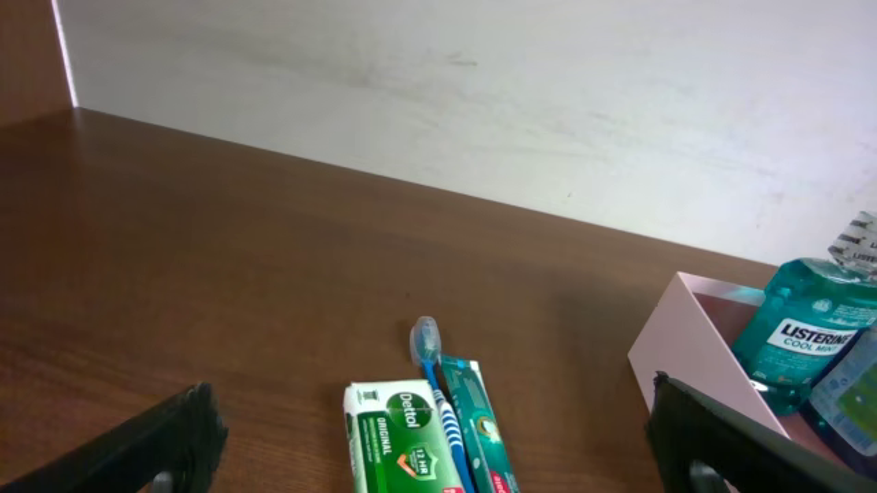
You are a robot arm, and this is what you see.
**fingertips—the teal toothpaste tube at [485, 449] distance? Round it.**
19 centimeters

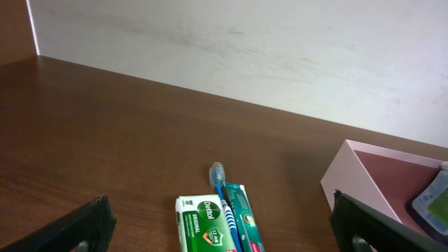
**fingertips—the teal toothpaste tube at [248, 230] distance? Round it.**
19 centimeters

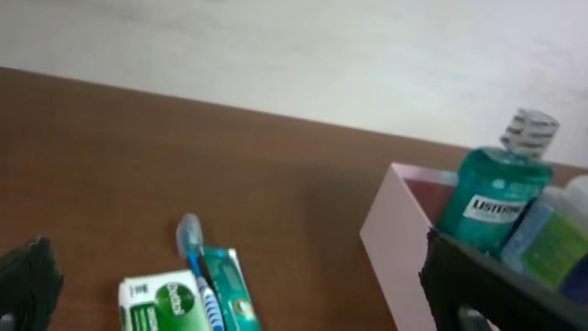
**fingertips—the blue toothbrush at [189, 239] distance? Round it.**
25 centimeters

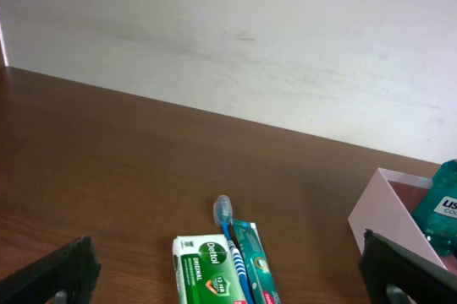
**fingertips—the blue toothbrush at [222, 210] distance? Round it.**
24 centimeters

